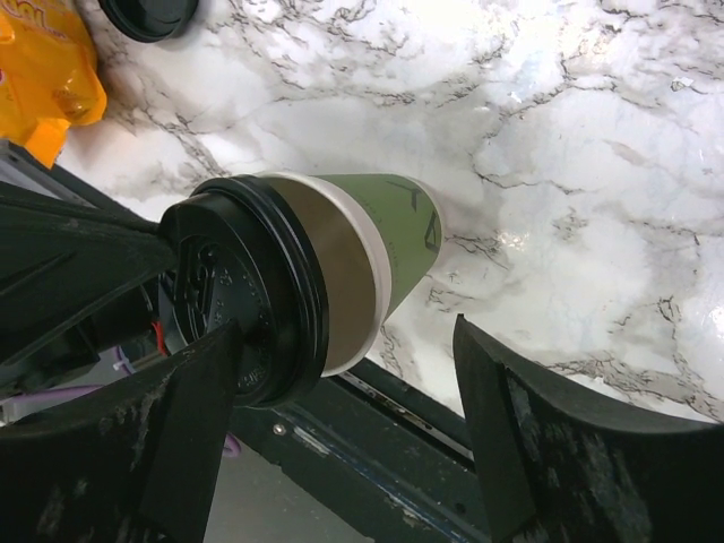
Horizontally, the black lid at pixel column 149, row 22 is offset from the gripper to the left.
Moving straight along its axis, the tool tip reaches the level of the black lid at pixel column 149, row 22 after 26.5 cm.
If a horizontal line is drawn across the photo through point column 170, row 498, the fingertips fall above it.
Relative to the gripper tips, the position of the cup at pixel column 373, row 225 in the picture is higher.
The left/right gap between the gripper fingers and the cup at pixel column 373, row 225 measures 1.0 cm right.
